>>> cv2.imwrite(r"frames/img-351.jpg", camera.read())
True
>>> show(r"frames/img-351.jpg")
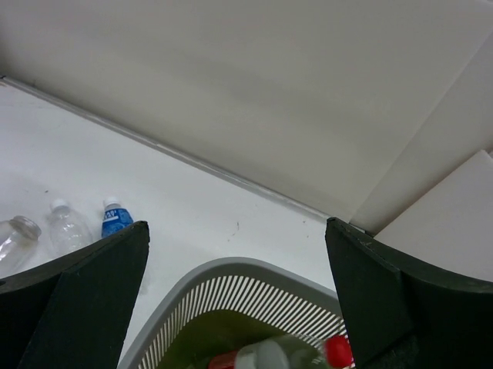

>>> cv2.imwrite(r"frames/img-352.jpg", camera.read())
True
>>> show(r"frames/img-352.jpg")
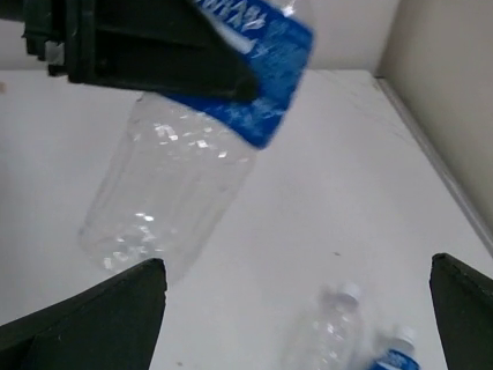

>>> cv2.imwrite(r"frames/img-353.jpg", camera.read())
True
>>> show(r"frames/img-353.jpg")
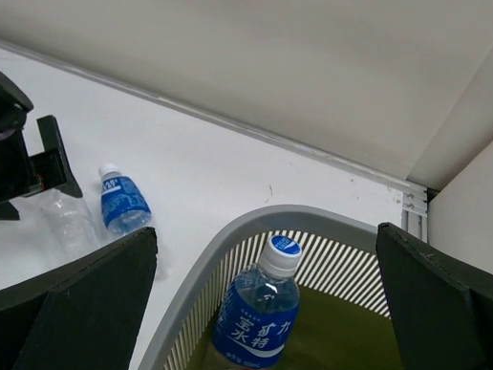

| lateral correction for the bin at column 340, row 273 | right |
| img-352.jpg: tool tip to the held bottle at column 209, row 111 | 11 cm |
